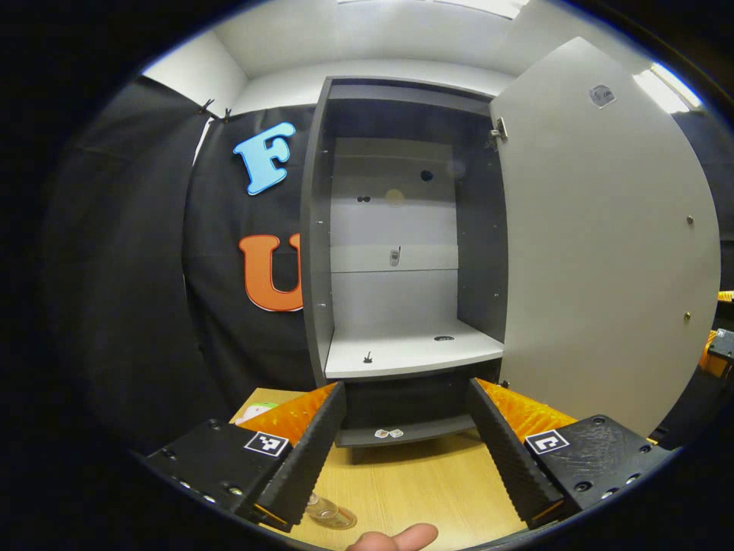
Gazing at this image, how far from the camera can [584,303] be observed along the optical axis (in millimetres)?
212

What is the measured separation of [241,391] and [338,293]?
0.695 m

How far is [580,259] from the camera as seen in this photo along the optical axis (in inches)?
8.62

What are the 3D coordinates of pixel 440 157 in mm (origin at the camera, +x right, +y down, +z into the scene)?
(202, -404, 628)

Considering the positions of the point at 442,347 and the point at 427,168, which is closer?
the point at 442,347

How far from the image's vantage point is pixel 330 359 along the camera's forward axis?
1.313 feet

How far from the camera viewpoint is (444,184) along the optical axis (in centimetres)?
63.5

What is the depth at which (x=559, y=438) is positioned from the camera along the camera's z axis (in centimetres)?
4.9

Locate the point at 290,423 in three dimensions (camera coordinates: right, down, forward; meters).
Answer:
(-0.040, 0.077, 0.091)

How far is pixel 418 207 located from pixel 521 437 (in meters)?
0.645

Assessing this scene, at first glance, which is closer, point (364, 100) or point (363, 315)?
point (364, 100)

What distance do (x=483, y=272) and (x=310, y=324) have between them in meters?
0.380

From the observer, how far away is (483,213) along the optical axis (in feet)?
1.560

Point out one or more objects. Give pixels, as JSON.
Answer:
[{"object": "table", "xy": [414, 490]}]

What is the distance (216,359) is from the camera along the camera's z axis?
2.605 feet

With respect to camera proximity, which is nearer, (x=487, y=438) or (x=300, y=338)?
(x=487, y=438)

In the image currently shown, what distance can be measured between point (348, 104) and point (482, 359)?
23.97 inches

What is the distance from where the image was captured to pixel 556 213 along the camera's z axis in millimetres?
255
